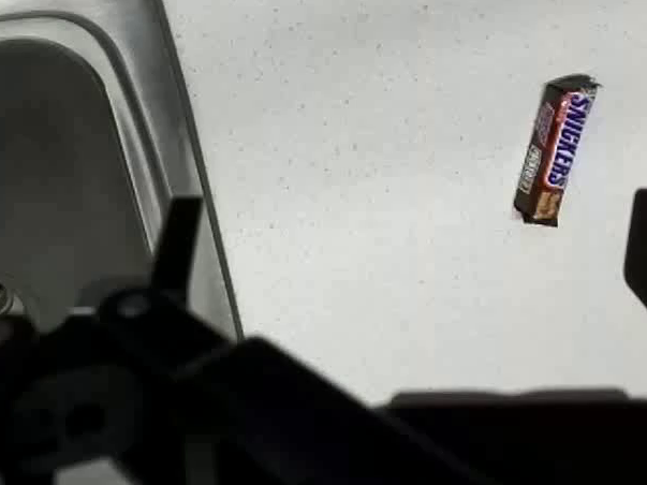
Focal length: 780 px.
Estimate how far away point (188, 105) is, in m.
0.514
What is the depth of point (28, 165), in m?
0.648
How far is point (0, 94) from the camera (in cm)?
61.7
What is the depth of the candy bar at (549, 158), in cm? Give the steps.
Physical size ~ 12.0 cm
Edges: (530, 222), (575, 75)
Apparent size = sqrt((575 - 530)**2 + (222 - 75)**2) = 154 px
Distance from the camera = focal length * physical size / apparent size = 780 * 12.0 / 154 = 60.8 cm
